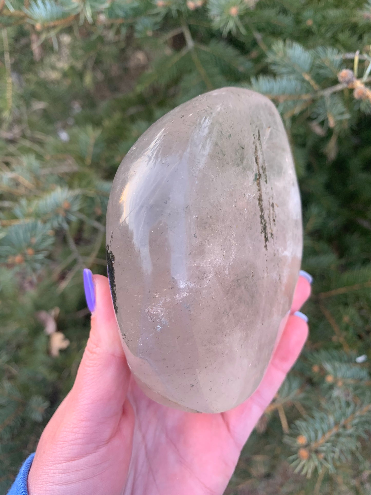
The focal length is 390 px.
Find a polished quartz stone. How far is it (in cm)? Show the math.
Location: (206, 248)
Edge pixels: (188, 409), (220, 90)
Apparent size = sqrt((220 - 188)**2 + (409 - 90)**2) = 321 px
True size ~ 12.3 cm
Distance from the camera = focal length * true size / apparent size = 390 * 12.3 / 321 = 14.9 cm
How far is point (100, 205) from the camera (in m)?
0.216
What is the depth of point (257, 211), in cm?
16.4
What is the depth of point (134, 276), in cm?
14.2
